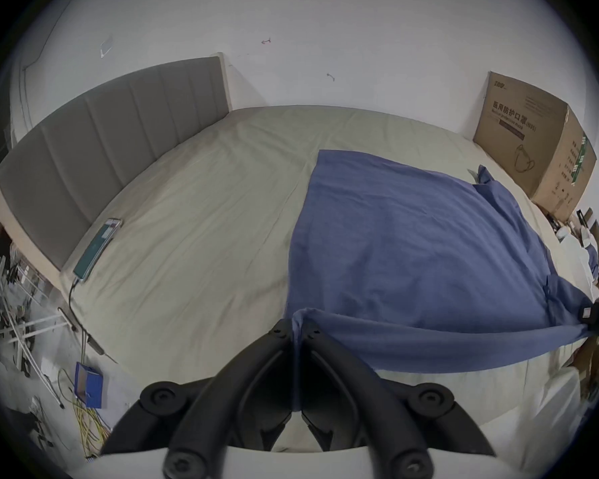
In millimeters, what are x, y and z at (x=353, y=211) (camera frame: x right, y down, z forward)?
(84, -45, 288)

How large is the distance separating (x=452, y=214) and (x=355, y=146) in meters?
0.299

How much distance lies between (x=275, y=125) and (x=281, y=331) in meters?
0.679

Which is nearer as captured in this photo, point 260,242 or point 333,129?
point 260,242

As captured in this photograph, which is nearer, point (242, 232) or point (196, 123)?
point (242, 232)

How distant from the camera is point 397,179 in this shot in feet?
1.148

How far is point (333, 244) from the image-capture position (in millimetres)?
247

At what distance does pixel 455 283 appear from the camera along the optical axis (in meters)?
0.190

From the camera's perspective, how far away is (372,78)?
0.705 meters

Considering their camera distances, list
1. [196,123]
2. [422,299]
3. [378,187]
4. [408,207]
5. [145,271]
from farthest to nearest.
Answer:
1. [196,123]
2. [378,187]
3. [408,207]
4. [145,271]
5. [422,299]

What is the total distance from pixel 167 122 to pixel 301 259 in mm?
737

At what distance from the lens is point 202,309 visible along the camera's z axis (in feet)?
0.628

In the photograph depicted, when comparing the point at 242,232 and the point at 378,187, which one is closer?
the point at 242,232

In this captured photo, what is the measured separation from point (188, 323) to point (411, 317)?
0.796 ft

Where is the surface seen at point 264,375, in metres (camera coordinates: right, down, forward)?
(-0.014, 0.053, 0.061)

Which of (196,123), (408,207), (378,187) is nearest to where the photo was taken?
(408,207)

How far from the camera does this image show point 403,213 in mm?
283

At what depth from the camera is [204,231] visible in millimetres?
274

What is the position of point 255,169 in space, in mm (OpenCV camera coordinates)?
(-94, -150, 384)

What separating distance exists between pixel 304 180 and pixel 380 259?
206 millimetres

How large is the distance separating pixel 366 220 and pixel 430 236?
0.107 meters

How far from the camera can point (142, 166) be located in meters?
0.469

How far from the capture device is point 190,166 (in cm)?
43.1
